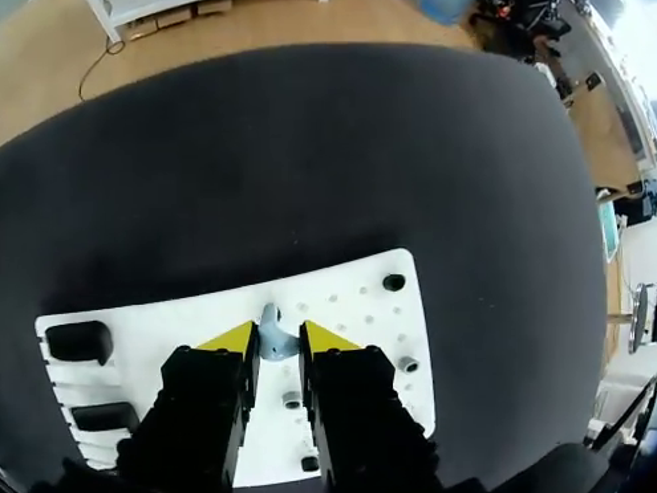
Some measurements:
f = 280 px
What is the distance between the camera and the spot at pixel x=129, y=94?
[A] 3.3in [B] 6.5in [C] 1.7in [D] 12.7in
B
How far would I have to move to get from the spot at pixel x=158, y=60 to the spot at pixel x=129, y=94 in a straight line?
[A] 46.4in [B] 24.8in [C] 7.0in [D] 13.2in
A
Say the depth of the spot at pixel x=274, y=15.
[A] 39.6in [B] 21.8in [C] 12.0in [D] 6.6in
A
Which of the spot at pixel x=158, y=60 or the spot at pixel x=102, y=115 is the shorter distance from the camera?
[A] the spot at pixel x=158, y=60 [B] the spot at pixel x=102, y=115
B
